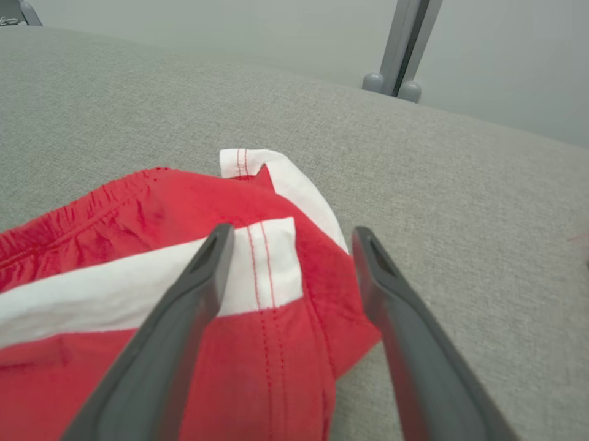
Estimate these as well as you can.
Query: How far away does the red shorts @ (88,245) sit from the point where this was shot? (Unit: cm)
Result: It's about 13.6 cm away.
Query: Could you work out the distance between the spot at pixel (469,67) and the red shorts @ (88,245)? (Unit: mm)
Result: That's roughly 590 mm.
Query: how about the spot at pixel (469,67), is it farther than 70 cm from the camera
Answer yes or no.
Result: no
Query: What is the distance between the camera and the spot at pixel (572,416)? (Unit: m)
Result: The camera is 0.134 m from the spot at pixel (572,416).
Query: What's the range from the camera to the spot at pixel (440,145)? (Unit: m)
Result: Estimated at 0.253 m.
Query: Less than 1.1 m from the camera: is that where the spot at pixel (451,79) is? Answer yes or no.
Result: yes
